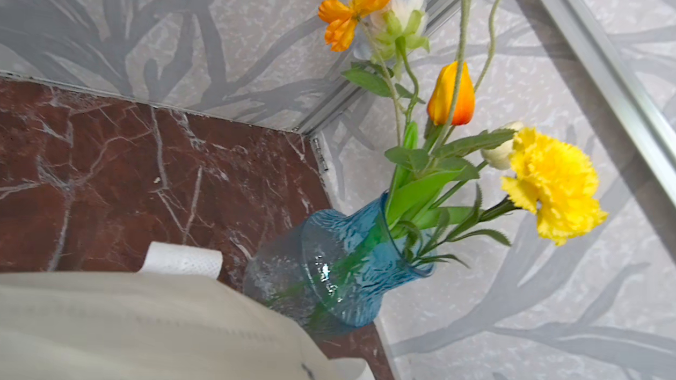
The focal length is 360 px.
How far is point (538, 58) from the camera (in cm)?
44.6
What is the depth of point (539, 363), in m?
0.447
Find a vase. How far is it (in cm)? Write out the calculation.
Location: (322, 272)
Edges: (302, 222), (367, 323)
Size in the image = √((367 − 302)² + (323 − 222)²) = 120 px
Actual size ≈ 11.6 cm
Depth = focal length × actual size / size in the image = 360 × 11.6 / 120 = 34.8 cm
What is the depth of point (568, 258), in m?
0.429
